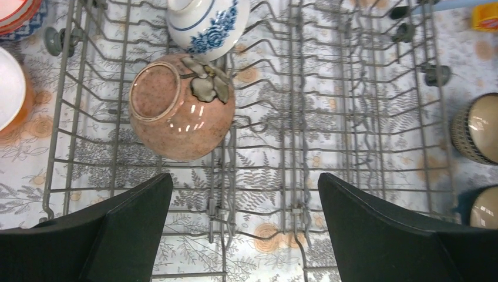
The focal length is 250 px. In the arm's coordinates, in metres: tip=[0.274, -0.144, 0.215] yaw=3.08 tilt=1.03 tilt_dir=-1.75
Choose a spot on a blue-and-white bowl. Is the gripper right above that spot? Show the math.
Blue-and-white bowl: at (33, 23)
Where the gripper would land: (220, 179)
Error right in the picture ~ -0.225 m
Error up in the picture ~ 0.178 m
Picture right, in the arm's axes = (cos(yaw), sin(yaw)) = (cos(3.08), sin(3.08)) = (-0.998, 0.062)
Picture up, in the arm's axes = (-sin(yaw), cos(yaw)) = (-0.062, -0.998)
Move = error right * picture right + error up * picture up = -0.225 * (-0.998, 0.062) + 0.178 * (-0.062, -0.998) = (0.214, -0.192) m
Goal = tip + move = (0.274, -0.144) + (0.214, -0.192) = (0.488, -0.336) m
Distance to move = sqrt(0.214**2 + (-0.192)**2) = 0.288 m
Lined up (within 0.02 m)? 0.288 >= 0.02, so no
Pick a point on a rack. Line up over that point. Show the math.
Rack: at (337, 98)
Where the gripper would land: (220, 179)
Error right in the picture ~ 0.184 m
Error up in the picture ~ 0.128 m
Picture right, in the arm's axes = (cos(yaw), sin(yaw)) = (cos(3.08), sin(3.08)) = (-0.998, 0.062)
Picture up, in the arm's axes = (-sin(yaw), cos(yaw)) = (-0.062, -0.998)
Move = error right * picture right + error up * picture up = 0.184 * (-0.998, 0.062) + 0.128 * (-0.062, -0.998) = (-0.192, -0.116) m
Goal = tip + move = (0.274, -0.144) + (-0.192, -0.116) = (0.082, -0.260) m
Distance to move = sqrt((-0.192)**2 + (-0.116)**2) = 0.224 m
Lined up before the move (within 0.02 m)? 0.224 >= 0.02, so no
